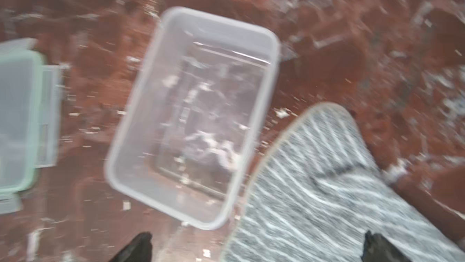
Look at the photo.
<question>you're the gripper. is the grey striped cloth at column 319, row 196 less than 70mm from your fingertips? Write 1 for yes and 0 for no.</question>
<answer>0</answer>
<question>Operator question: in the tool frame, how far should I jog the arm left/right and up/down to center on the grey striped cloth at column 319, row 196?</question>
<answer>right: 64mm; down: 98mm</answer>
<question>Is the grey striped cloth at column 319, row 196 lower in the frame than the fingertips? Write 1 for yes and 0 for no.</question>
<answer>0</answer>
